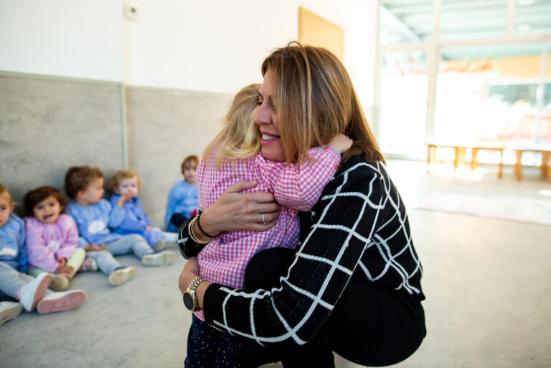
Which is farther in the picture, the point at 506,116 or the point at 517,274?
the point at 506,116

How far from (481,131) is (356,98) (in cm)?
745

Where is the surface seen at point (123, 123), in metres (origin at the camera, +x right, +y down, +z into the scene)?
(-1.15, -0.45, 2.90)

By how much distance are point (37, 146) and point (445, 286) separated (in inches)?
102

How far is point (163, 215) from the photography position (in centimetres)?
331

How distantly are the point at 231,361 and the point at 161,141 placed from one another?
250 cm

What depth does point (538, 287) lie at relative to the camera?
2100mm

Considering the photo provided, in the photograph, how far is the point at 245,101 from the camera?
1321 mm

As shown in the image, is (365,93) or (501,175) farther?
(365,93)

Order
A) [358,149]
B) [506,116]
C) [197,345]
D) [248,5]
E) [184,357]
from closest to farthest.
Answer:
[358,149] → [197,345] → [184,357] → [248,5] → [506,116]

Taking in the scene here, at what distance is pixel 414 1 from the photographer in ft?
25.6

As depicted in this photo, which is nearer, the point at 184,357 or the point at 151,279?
the point at 184,357

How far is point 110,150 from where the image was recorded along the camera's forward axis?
9.35 feet

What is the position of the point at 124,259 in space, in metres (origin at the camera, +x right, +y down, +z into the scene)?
(-0.99, 0.49, 2.50)

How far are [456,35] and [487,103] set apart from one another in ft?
4.81

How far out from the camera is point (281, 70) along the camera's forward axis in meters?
0.96

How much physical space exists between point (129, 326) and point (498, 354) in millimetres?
1512

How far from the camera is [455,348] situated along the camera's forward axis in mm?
1518

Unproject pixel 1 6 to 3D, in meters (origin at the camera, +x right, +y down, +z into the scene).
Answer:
(-1.57, -1.01, 2.19)

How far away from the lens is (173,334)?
1.59 meters

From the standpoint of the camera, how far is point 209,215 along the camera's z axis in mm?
1146

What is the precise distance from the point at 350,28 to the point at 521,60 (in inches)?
126

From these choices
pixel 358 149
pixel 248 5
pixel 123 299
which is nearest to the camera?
pixel 358 149
